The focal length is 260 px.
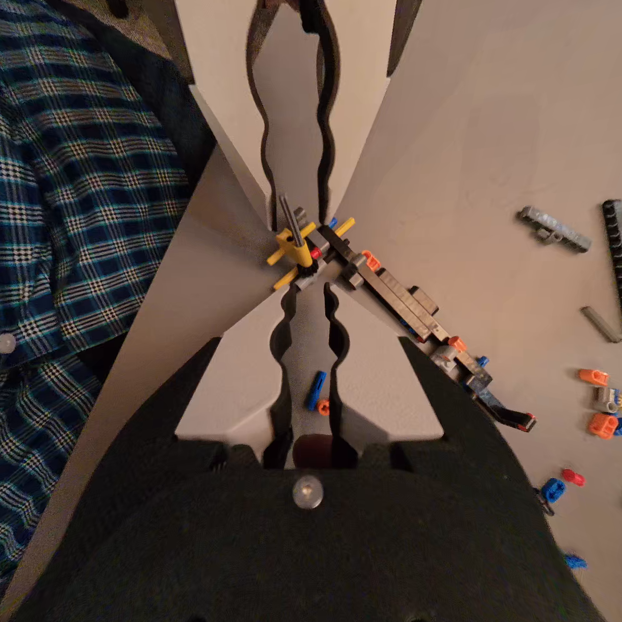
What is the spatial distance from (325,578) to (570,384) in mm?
228

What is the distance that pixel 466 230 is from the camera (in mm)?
191

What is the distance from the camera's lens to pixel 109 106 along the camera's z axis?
16.8 cm

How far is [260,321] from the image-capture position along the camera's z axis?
101 millimetres

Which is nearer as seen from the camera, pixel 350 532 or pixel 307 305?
pixel 350 532

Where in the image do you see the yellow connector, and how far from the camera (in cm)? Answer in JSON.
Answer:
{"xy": [293, 250], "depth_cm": 15.4}

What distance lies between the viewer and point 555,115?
0.212 meters

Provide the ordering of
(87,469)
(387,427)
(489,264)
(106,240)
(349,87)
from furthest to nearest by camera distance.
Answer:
(489,264)
(106,240)
(87,469)
(349,87)
(387,427)

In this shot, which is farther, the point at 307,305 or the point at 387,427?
the point at 307,305

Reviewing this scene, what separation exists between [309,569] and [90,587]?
3.2cm

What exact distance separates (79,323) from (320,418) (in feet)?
0.541

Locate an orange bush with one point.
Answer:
[323,406]

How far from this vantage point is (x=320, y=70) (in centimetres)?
13.3

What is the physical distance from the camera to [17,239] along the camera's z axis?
5.29 inches

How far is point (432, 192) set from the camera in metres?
0.192

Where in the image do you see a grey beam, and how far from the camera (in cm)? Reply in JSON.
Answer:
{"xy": [555, 230], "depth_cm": 18.9}

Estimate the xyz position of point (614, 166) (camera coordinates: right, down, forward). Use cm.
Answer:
(24.6, -11.7, 21.1)

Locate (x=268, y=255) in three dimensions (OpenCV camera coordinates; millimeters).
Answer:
(-28, -37, 174)

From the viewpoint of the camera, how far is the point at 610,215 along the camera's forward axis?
0.200m
